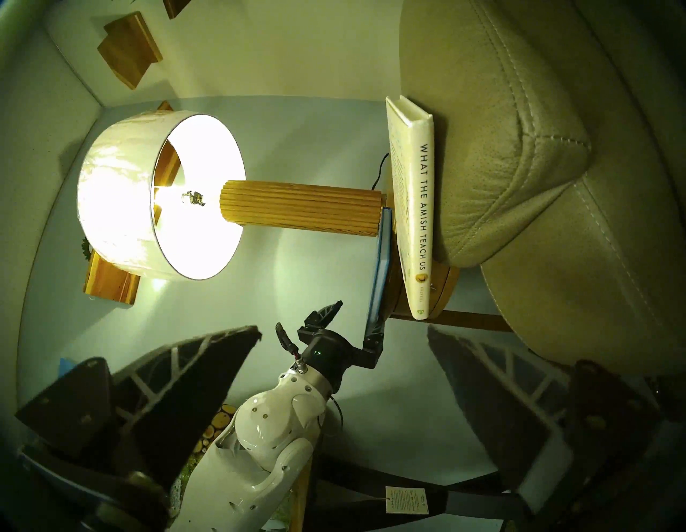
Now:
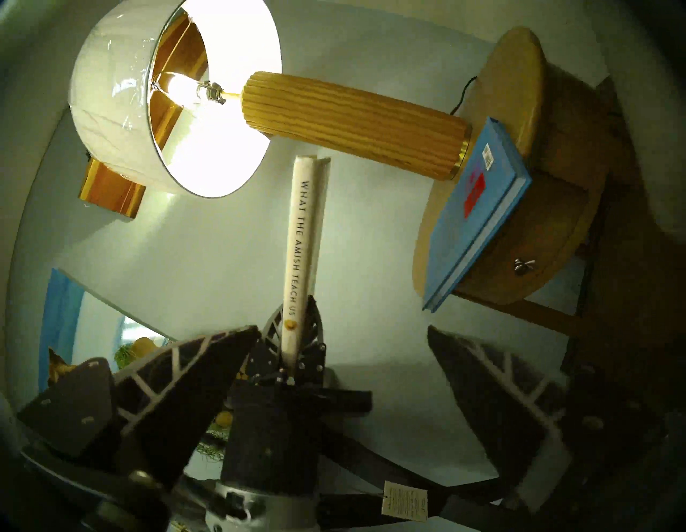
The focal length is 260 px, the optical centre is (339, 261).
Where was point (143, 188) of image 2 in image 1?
[138, 277]
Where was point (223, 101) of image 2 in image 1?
[203, 204]
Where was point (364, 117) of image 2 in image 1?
[309, 205]
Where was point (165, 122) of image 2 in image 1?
hidden
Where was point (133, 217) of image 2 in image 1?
[132, 303]
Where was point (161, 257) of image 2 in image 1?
[161, 335]
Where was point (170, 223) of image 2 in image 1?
[166, 304]
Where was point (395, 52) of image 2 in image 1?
[332, 133]
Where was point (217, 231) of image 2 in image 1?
[208, 305]
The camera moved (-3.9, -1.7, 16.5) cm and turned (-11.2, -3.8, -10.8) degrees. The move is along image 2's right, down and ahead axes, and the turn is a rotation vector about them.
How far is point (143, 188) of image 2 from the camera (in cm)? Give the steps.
Match in image 1: (138, 277)
Lens distortion: too large to triangulate
Estimated depth ≈ 87.9 cm
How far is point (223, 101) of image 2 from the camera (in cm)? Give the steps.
Match in image 1: (203, 204)
Lens distortion: too large to triangulate
Estimated depth ≈ 53.5 cm
